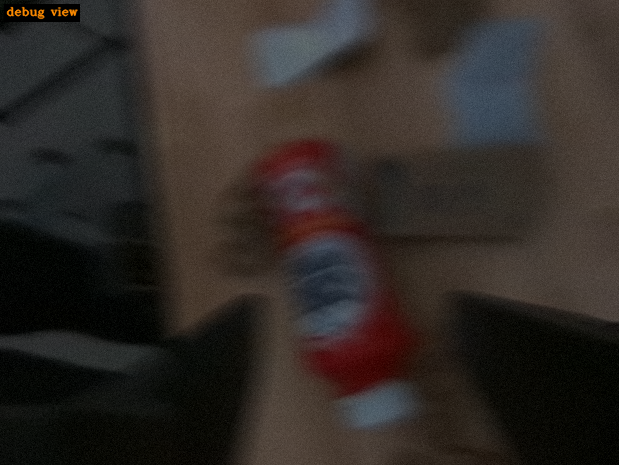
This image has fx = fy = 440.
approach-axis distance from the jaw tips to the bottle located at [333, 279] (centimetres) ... 13
